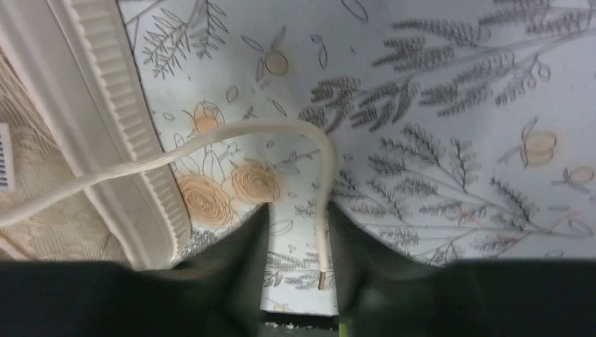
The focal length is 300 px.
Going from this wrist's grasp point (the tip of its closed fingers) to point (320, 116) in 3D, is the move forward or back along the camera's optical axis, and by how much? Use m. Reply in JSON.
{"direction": "back", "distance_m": 0.024}

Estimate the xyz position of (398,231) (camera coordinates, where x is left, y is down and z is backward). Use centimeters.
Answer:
(-4.8, 2.9, -14.8)

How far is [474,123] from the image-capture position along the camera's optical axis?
0.358 ft

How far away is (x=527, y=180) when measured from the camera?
0.116 metres

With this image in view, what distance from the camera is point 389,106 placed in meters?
0.115

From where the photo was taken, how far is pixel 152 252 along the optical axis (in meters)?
0.161

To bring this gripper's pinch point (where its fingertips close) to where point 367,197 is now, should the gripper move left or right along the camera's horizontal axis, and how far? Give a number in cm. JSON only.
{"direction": "right", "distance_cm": 3.2}

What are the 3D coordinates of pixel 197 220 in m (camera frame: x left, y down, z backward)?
(0.065, 0.031, -0.191)

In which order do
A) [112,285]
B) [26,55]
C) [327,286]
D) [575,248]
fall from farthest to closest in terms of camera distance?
[327,286], [575,248], [26,55], [112,285]

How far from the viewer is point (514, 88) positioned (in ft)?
0.326

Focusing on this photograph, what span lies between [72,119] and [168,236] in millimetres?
81

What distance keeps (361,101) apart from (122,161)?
4.35 inches

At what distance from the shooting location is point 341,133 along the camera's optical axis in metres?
0.127

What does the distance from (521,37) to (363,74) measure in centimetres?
4.9

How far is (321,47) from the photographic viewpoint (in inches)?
4.32

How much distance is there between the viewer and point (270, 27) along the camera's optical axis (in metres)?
0.111

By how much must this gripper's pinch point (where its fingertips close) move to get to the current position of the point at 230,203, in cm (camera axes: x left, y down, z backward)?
(3.9, 0.0, -2.3)

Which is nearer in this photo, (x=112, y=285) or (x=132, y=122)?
(x=112, y=285)

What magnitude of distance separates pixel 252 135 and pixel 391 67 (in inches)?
2.65

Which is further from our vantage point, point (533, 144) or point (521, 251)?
point (521, 251)

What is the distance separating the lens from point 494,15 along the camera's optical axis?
0.296ft

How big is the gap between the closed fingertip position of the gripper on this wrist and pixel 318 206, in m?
0.011

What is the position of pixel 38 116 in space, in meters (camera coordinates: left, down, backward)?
(0.092, -0.019, -0.105)

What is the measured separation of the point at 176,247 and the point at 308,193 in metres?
0.090

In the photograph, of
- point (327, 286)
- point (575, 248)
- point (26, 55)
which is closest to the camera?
point (26, 55)

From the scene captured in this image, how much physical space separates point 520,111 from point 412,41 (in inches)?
1.74
